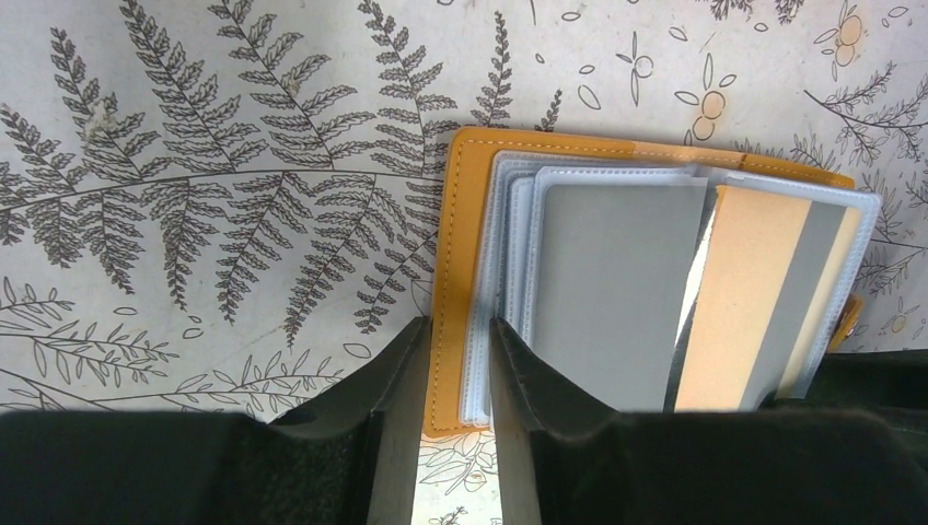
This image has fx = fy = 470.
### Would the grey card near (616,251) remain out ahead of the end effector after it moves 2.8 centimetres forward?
no

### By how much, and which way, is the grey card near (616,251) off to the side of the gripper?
4.9 centimetres right

